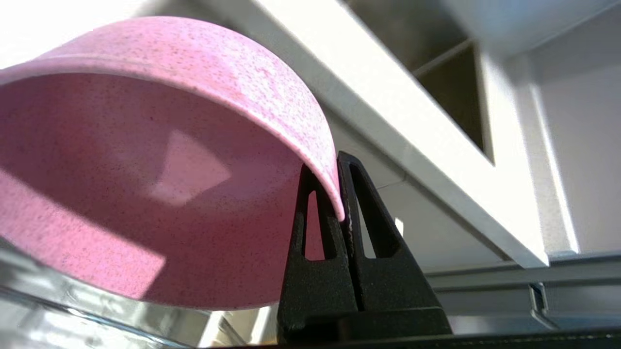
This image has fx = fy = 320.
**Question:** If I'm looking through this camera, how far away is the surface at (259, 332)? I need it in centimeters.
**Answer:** 48.1cm or so.

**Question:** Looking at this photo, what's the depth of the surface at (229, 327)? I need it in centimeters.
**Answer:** It's roughly 46.9cm from the lens.

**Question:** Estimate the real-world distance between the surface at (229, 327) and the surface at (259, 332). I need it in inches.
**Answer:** Close to 1.8in.

